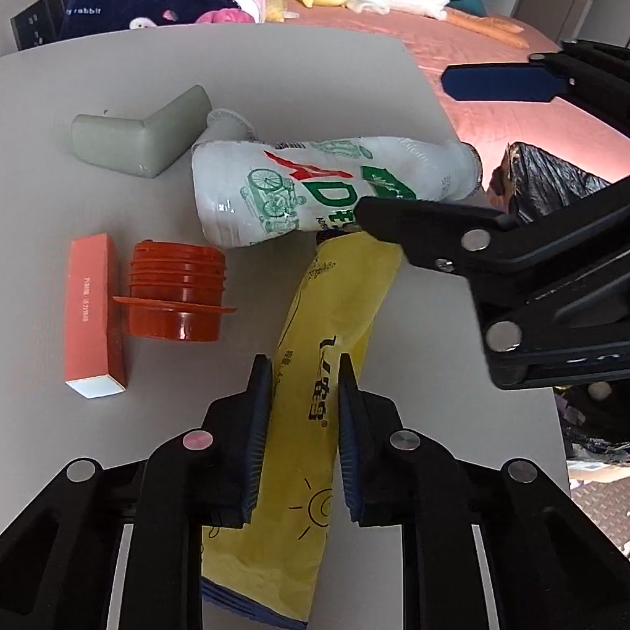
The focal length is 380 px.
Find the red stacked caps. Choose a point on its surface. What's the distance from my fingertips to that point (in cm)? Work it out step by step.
Where the fingertips would meet: pixel (303, 382), depth ≈ 13.1 cm
Red stacked caps: pixel (175, 292), depth ≈ 11.8 cm
Ahead = object depth - fingertip depth = 11.8 - 13.1 = -1.3 cm
Right of the fingertips ≈ -4.1 cm
Down from the fingertips ≈ -3.2 cm
Distance = sqrt(ahead^2 + right^2 + down^2) = sqrt((-1.3)^2 + (-4.1)^2 + (-3.2)^2) = 5.4 cm
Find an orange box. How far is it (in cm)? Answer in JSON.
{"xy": [95, 315], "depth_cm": 12.7}
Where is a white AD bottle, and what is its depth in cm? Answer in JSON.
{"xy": [320, 186], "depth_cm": 14.8}
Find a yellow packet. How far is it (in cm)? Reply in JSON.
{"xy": [334, 335], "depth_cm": 12.9}
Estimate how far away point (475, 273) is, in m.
0.084
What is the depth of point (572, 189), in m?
0.427
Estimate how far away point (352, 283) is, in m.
0.139
